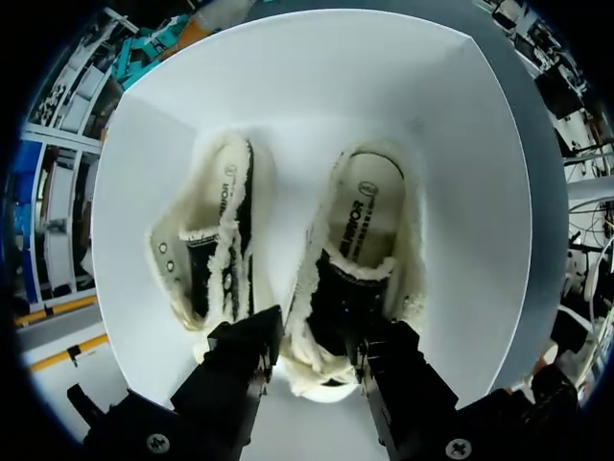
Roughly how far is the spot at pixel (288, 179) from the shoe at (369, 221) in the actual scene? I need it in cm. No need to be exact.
10

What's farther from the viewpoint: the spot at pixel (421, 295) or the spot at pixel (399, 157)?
spot at pixel (399, 157)

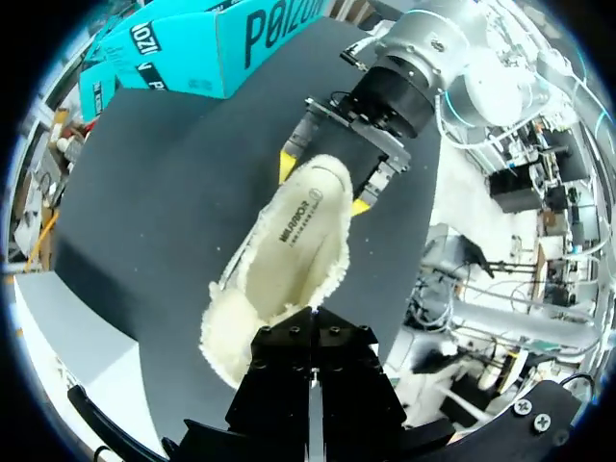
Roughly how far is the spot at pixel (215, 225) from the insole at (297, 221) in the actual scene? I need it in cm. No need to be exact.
10

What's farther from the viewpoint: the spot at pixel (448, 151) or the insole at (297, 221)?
spot at pixel (448, 151)

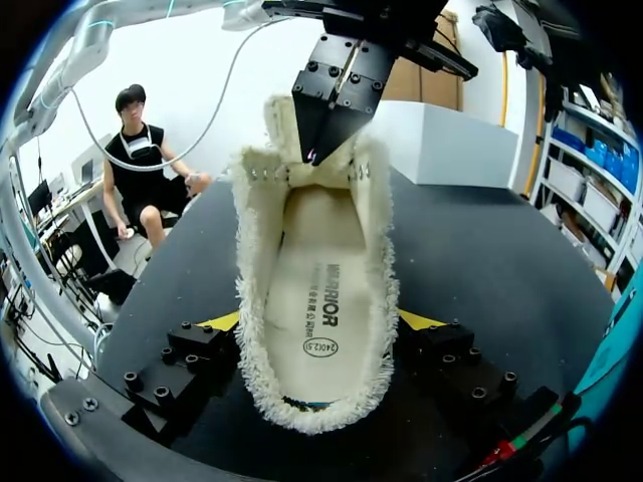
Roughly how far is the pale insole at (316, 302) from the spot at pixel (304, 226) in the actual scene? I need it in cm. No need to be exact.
7

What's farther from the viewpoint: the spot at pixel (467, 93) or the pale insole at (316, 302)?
spot at pixel (467, 93)

